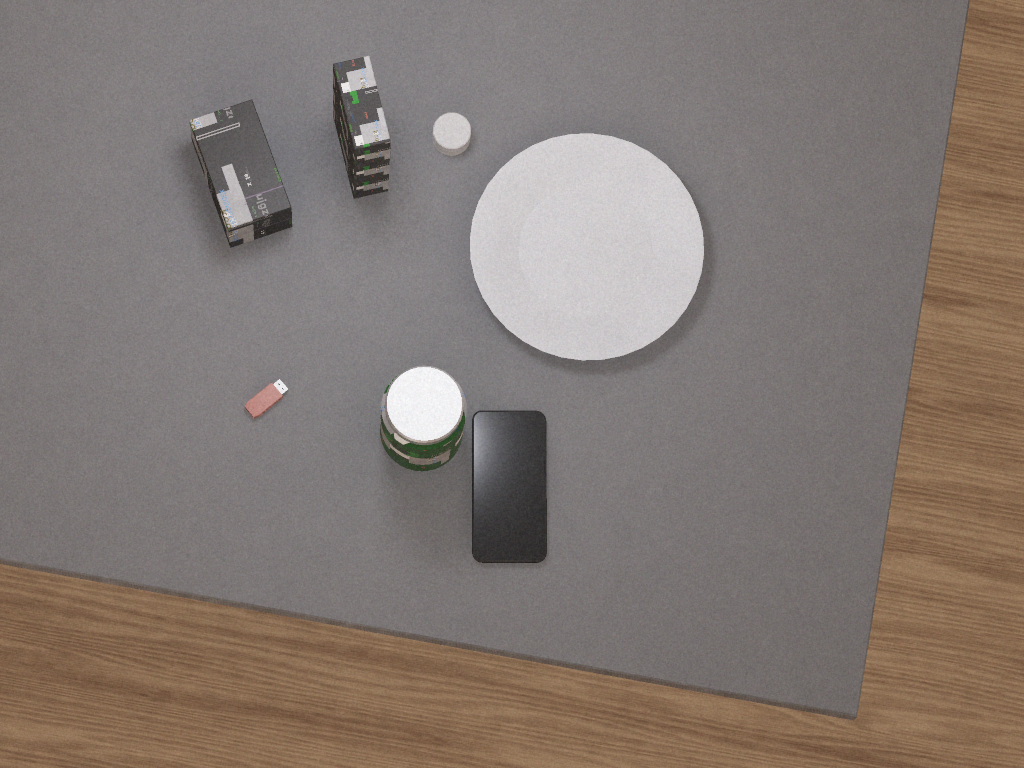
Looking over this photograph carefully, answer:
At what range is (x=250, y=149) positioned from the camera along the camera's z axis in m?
3.872

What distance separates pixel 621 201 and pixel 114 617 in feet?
3.051

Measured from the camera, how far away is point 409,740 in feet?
14.699

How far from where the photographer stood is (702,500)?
12.768ft

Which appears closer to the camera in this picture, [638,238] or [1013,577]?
[638,238]

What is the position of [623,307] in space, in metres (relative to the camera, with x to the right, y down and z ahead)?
(0.117, -0.080, 3.928)

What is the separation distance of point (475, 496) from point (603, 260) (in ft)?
0.942

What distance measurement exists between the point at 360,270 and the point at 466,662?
73.9cm

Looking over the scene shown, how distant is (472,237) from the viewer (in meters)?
3.919

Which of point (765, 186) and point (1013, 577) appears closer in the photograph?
point (765, 186)

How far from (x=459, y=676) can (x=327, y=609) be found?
2.213 ft

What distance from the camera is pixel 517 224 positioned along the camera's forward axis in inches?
155.18

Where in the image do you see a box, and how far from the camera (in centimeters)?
[241,173], 386.6 centimeters

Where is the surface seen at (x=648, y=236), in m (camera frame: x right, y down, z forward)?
(0.143, -0.155, 3.948)

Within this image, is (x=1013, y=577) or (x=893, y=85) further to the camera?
(x=1013, y=577)

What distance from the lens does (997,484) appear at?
4.583m

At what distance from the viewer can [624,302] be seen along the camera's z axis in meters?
3.930

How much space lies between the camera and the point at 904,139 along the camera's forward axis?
3.988 meters
